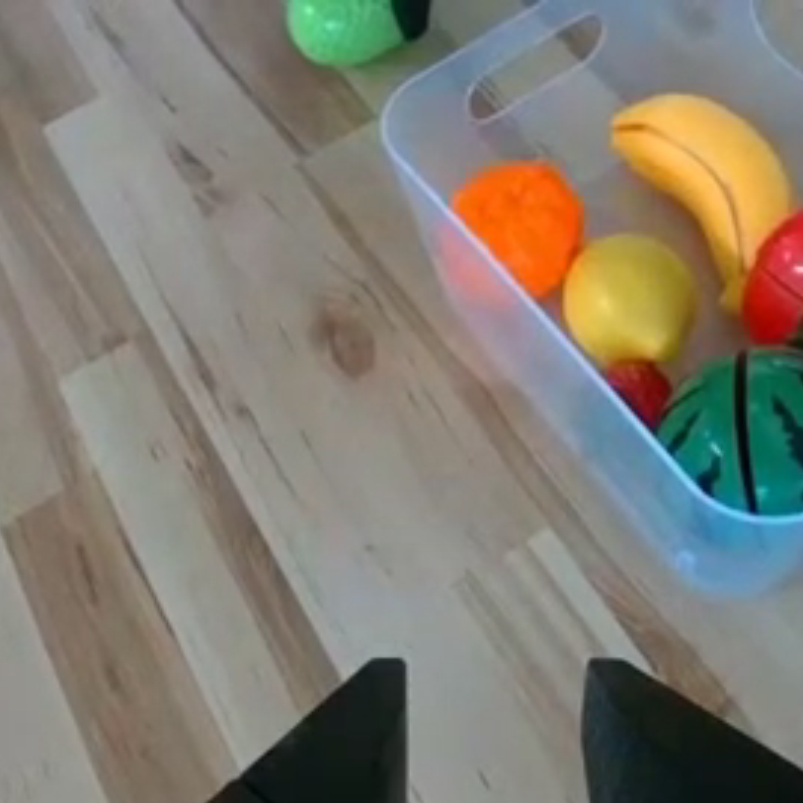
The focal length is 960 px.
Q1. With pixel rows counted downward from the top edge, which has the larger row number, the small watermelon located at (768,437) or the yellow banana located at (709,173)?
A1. The small watermelon.

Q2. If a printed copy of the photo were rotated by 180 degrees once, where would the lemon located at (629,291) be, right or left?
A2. Left.

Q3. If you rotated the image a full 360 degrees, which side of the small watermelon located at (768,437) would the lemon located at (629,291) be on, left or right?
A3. Left.

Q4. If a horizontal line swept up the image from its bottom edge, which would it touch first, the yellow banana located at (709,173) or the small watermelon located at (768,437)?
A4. The small watermelon.

